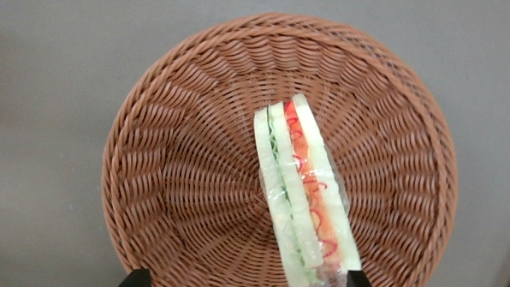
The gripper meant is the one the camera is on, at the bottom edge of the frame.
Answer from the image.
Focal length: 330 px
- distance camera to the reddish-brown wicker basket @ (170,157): 12.2 in
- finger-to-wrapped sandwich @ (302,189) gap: 3.2 in
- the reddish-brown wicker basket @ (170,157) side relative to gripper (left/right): left
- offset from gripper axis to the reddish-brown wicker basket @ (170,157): left by 3.4 in; up by 1.5 in
